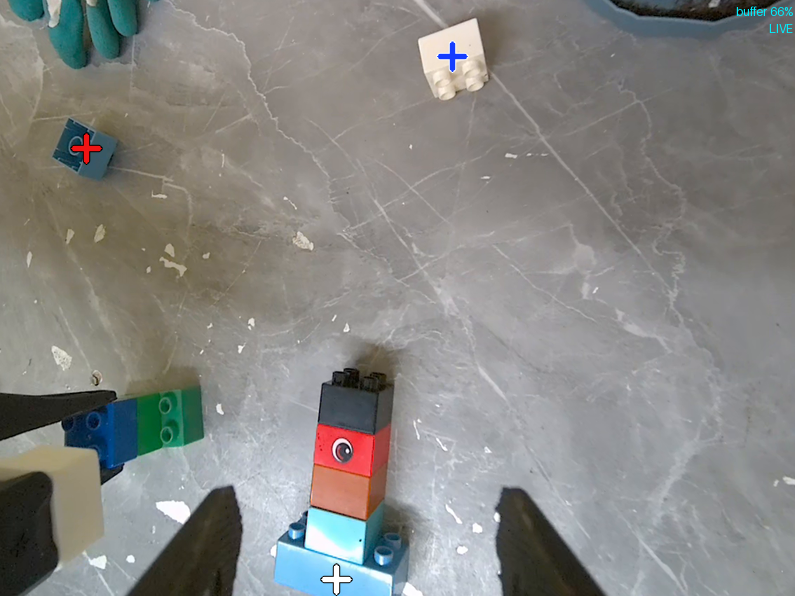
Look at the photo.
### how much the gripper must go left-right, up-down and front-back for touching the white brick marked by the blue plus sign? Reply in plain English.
In the end effector's own frame, reaching the white brick marked by the blue plus sign takes a move of 48mm to the right, 59mm up and 203mm forward.

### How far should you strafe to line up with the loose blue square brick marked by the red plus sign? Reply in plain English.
Seen from the wrist camera, the loose blue square brick marked by the red plus sign is offset from the fingertips by 200mm to the left.

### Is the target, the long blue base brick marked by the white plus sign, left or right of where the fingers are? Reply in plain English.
The long blue base brick marked by the white plus sign lies to the gripper's left.

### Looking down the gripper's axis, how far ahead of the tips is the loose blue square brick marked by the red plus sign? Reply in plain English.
The approach-axis offset between the TCP and the loose blue square brick marked by the red plus sign is 272mm.

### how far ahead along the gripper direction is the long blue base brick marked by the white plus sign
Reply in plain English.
The along-axis distance from the fingertips to the long blue base brick marked by the white plus sign works out to 79mm.

